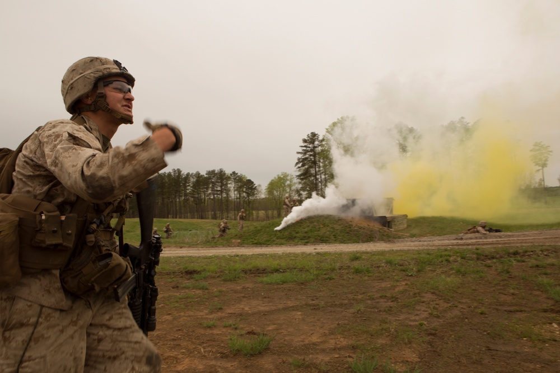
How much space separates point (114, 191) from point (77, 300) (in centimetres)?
79

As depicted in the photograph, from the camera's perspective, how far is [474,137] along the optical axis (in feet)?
115

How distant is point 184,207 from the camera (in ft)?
228

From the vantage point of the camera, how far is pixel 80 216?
1923 mm

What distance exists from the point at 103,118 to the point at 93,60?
0.38 m

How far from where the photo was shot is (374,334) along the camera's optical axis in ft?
15.0

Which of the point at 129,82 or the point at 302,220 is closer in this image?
the point at 129,82

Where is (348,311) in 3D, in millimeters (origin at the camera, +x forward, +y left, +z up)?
(5637, -1101, -2005)

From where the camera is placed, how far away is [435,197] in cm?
3462

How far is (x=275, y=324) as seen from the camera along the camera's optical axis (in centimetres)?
523

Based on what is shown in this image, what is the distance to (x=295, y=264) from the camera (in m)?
10.2

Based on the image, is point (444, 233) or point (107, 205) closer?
point (107, 205)

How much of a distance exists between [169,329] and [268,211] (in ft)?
207

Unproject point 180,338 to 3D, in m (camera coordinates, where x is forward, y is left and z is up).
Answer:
(4.89, 1.38, -2.11)

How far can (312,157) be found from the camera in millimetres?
48750

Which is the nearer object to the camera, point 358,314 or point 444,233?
point 358,314

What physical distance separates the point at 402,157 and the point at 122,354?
120 ft

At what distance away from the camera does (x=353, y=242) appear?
19688 mm

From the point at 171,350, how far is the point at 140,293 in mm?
2210

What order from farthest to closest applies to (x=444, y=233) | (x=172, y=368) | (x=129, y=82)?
(x=444, y=233) → (x=172, y=368) → (x=129, y=82)

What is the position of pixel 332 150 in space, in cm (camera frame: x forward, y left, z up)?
(3369, -508, 349)

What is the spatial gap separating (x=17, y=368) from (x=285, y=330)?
12.2ft

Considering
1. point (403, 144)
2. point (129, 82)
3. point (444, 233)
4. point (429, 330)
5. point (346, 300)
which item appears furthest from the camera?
point (403, 144)
